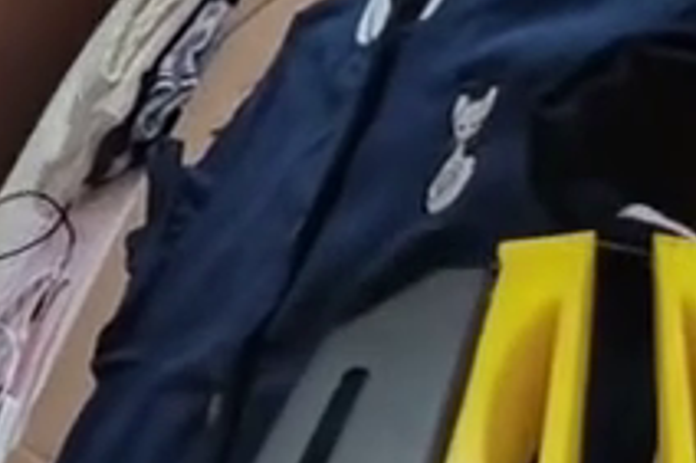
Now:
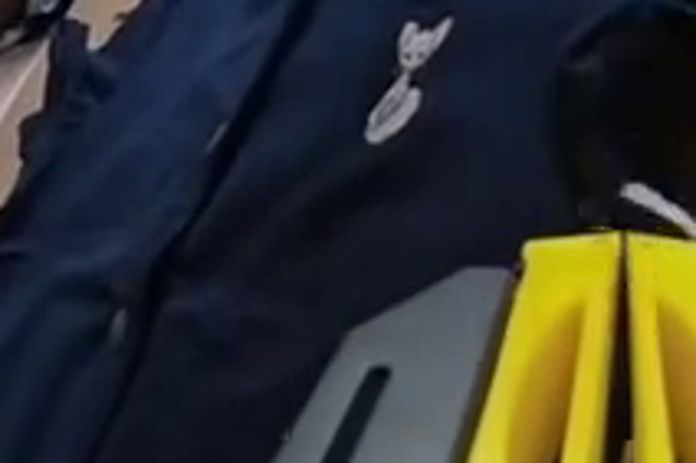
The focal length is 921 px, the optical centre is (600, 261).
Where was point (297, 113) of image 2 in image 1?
[367, 194]
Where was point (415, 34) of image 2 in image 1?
[466, 106]
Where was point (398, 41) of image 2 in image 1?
[453, 114]
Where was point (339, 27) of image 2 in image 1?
[401, 111]
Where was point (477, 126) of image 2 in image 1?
[523, 181]
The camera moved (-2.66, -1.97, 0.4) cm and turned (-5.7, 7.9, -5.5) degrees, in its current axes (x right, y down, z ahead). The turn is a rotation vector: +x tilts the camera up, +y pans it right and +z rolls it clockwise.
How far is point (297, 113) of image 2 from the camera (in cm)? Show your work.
Match in image 1: (367, 194)
Lens distortion: too large to triangulate
Estimated depth ≈ 41.2 cm
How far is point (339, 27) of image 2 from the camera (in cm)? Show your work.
Match in image 1: (401, 111)
Lens distortion: too large to triangulate
Estimated depth ≈ 43.0 cm
